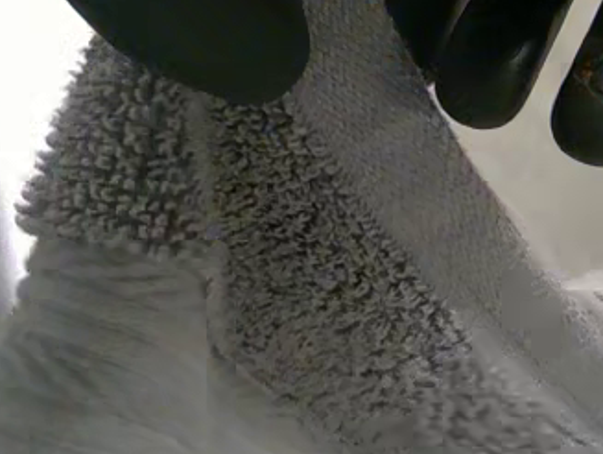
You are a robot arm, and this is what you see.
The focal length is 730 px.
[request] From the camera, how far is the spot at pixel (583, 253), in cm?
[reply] 58.3 centimetres
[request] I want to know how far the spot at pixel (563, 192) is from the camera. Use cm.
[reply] 59.8 centimetres
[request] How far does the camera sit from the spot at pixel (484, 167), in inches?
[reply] 25.2 inches
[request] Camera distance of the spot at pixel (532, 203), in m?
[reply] 0.611 metres
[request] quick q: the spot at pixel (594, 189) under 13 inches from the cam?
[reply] No
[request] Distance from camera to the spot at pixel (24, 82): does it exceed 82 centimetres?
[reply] No
